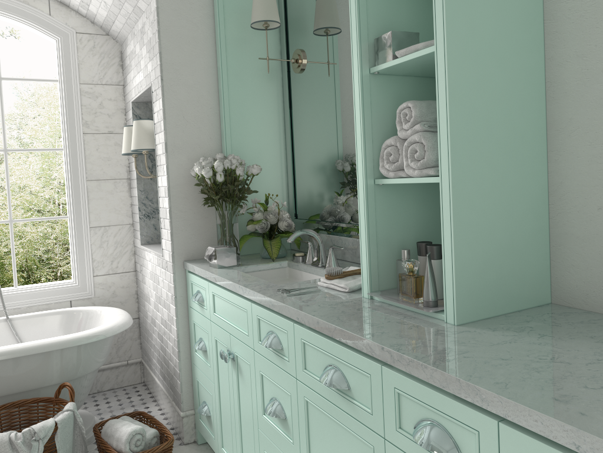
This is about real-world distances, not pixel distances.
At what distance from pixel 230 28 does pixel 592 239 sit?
2.43 metres

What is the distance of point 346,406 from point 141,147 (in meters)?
2.34

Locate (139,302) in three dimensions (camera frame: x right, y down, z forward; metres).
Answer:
(-1.30, 0.79, 4.20)

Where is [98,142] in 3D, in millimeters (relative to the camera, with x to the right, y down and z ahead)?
(-1593, -486, 4096)

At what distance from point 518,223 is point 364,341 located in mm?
654

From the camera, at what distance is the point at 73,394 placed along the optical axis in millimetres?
2780

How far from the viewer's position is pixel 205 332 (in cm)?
295

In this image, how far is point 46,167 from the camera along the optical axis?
27.9 ft

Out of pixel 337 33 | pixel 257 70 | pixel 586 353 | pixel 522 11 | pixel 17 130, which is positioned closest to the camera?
pixel 586 353

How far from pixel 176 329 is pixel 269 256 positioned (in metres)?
0.80

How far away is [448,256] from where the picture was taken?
1.60 m

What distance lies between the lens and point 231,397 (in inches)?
103

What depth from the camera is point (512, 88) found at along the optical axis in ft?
5.51

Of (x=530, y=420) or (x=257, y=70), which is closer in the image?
(x=530, y=420)

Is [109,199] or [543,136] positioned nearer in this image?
[543,136]

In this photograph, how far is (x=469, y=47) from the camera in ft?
5.21

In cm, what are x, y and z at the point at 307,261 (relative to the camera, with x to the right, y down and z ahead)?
(3, 31, 287)

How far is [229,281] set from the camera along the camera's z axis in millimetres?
2491

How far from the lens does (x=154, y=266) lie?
362cm

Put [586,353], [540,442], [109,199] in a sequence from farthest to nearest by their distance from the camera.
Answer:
1. [109,199]
2. [586,353]
3. [540,442]

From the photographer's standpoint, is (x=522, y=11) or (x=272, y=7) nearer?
(x=522, y=11)

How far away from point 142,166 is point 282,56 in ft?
4.63

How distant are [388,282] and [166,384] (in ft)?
7.17
